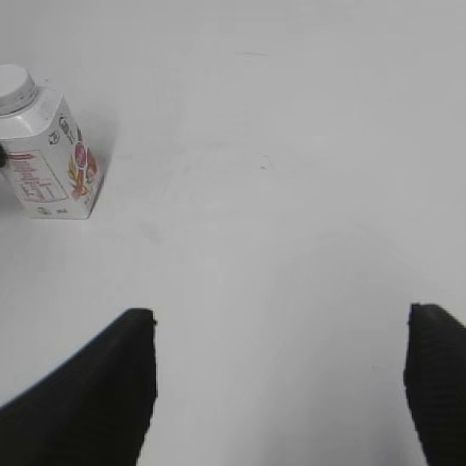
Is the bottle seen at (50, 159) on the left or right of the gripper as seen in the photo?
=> Left
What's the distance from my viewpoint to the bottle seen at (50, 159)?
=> 39.6 centimeters
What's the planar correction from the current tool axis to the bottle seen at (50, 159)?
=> 17.0 centimeters to the left and 3.8 centimeters down
